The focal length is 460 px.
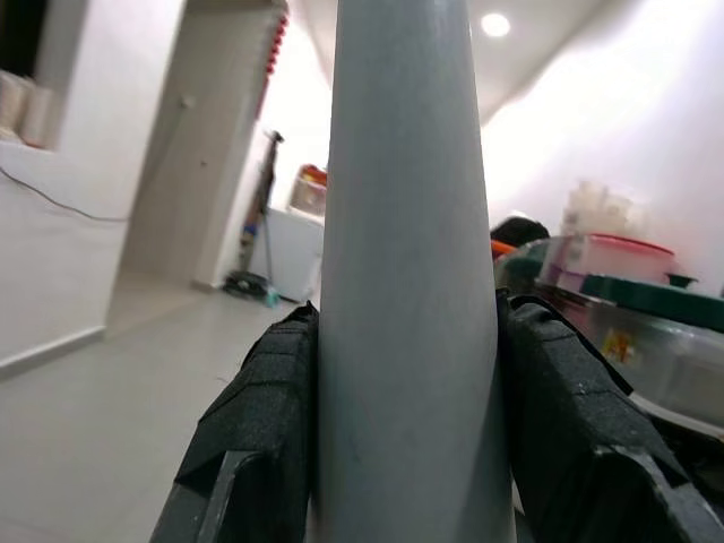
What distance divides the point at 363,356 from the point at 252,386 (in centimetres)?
1.9

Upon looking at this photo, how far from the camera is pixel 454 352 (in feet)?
0.253

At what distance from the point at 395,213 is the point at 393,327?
0.065ft

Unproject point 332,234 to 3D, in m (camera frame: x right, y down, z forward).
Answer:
(-0.006, -0.006, 0.089)

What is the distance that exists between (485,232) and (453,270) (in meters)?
0.013

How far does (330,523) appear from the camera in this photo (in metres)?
0.075

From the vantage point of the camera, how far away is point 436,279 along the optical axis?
0.078 metres

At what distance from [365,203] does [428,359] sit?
0.097 ft

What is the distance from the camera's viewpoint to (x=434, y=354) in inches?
3.00

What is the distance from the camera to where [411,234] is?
0.079m

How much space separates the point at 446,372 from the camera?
0.076 m

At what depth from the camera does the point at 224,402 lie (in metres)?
0.070

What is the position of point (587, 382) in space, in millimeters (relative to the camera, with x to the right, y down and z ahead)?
(32, 17, 66)

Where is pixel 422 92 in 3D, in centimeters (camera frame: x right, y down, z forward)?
(1.1, -3.2, 8.5)

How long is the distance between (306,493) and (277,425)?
0.70 inches

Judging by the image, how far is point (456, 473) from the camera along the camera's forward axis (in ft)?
0.240

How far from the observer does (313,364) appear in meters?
0.086

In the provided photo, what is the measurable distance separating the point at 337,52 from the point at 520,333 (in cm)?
7.0
